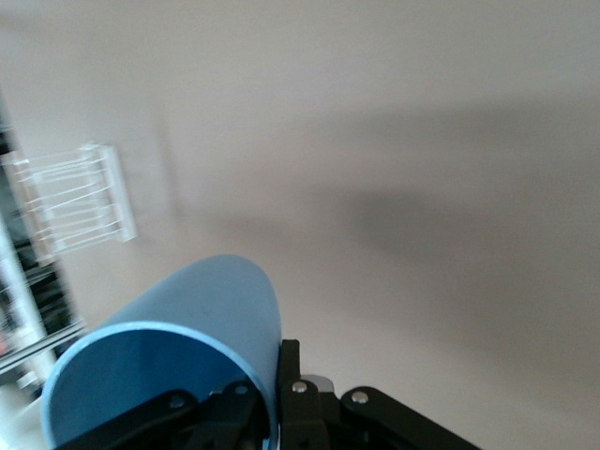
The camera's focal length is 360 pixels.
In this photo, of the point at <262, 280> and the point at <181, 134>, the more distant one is the point at <181, 134>.
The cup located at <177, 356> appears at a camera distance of 19.2 centimetres.
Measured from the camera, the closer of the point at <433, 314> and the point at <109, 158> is the point at <433, 314>.
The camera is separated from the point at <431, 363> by 46.7 centimetres.
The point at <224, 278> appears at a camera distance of 16.0 centimetres.
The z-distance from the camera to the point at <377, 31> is 37.4 centimetres.
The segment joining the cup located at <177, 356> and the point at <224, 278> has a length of 6.5 centimetres.
